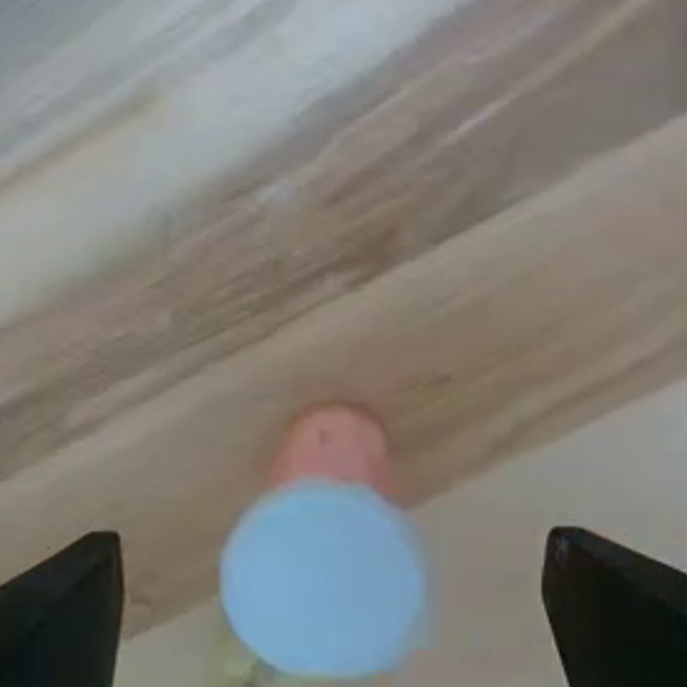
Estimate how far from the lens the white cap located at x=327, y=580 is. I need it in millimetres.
104 mm, roughly.
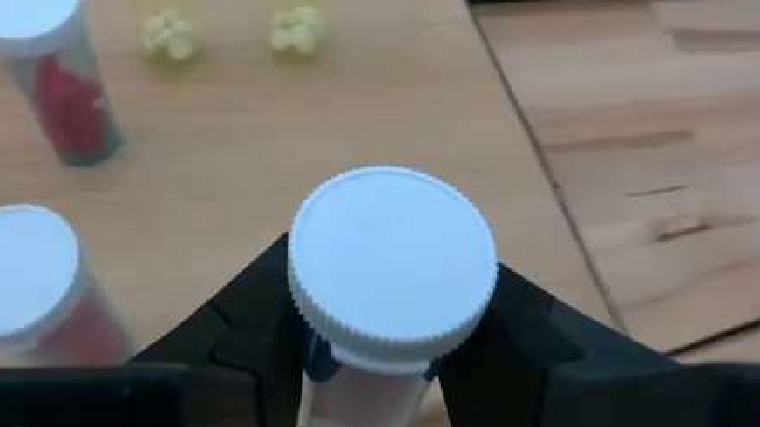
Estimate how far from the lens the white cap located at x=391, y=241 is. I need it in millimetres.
77 mm, roughly.
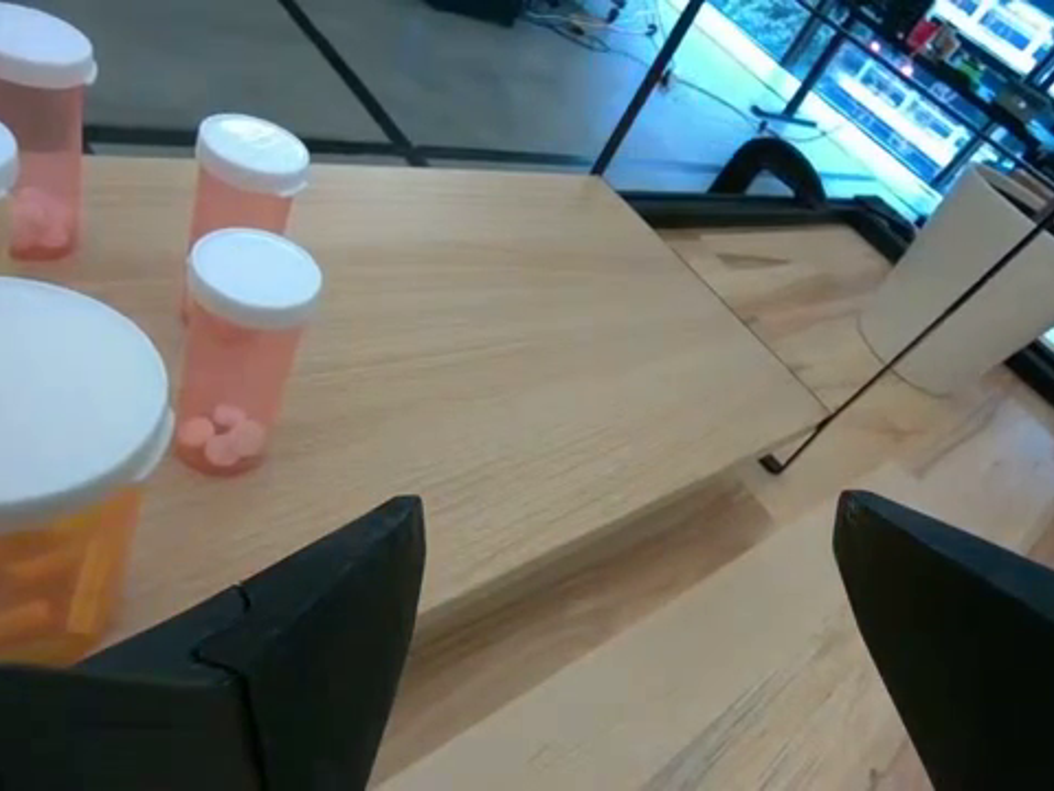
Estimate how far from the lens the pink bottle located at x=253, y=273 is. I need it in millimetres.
151 mm, roughly.
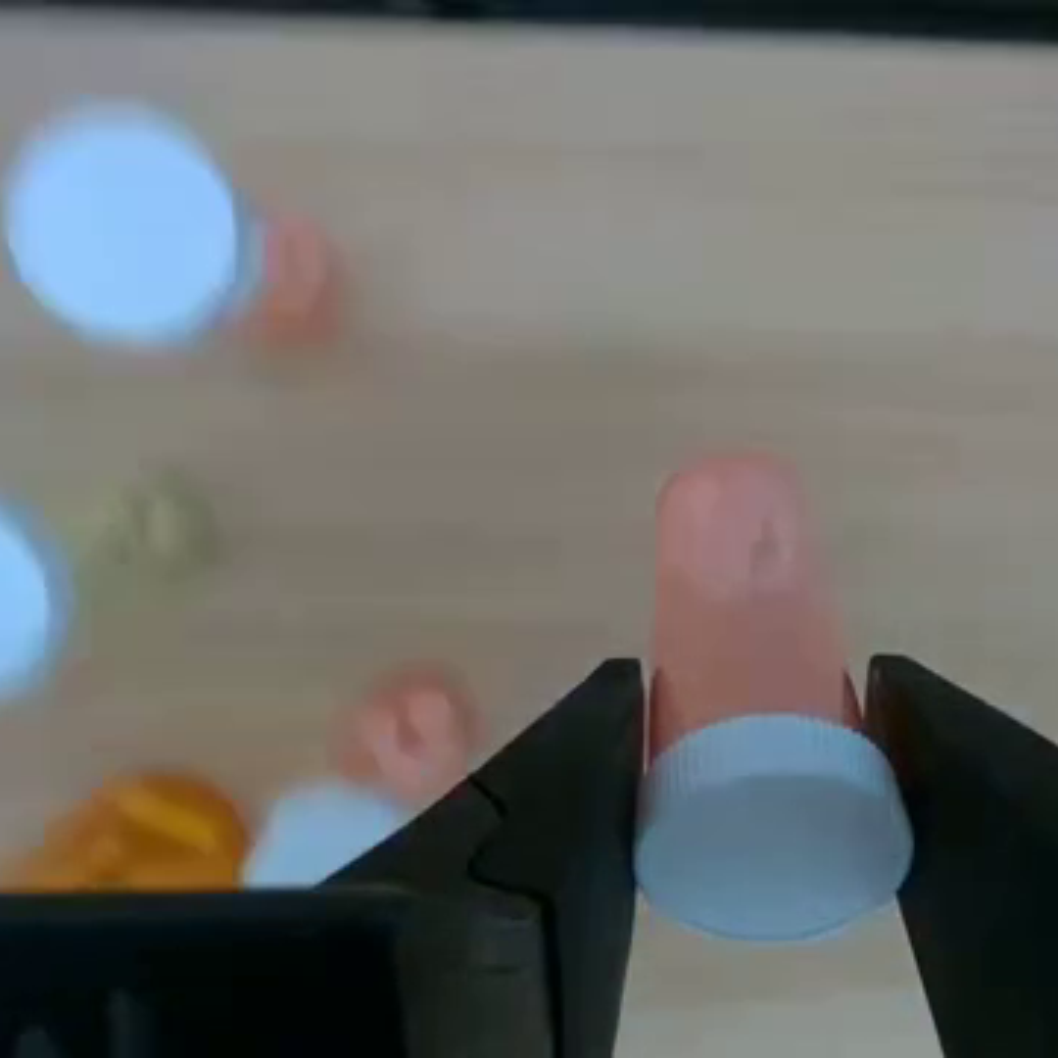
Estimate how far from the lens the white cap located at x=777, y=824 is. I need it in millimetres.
86 mm, roughly.
